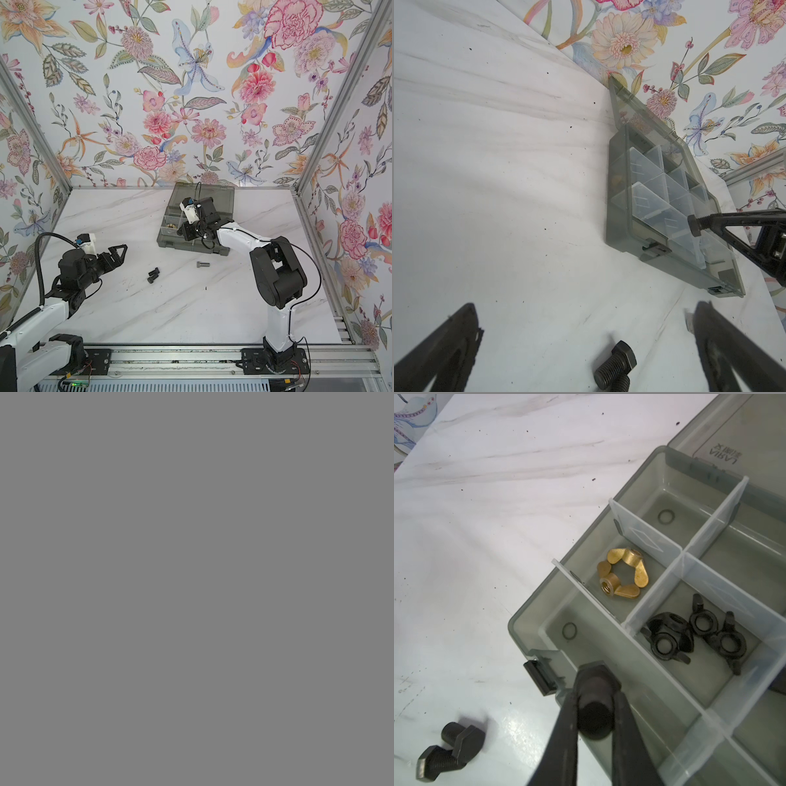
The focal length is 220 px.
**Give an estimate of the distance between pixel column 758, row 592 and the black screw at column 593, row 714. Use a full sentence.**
The segment joining pixel column 758, row 592 and the black screw at column 593, row 714 has a length of 165 mm.

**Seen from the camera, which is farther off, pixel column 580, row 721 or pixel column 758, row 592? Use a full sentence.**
Checking pixel column 580, row 721 against pixel column 758, row 592, the farther from the camera turns out to be pixel column 758, row 592.

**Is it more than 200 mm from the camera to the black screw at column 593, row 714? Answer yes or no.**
No.

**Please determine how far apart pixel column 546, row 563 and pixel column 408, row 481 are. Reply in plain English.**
Straight-line distance, pixel column 546, row 563 to pixel column 408, row 481: 371 mm.

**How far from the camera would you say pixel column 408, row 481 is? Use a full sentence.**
The depth of pixel column 408, row 481 is 417 mm.

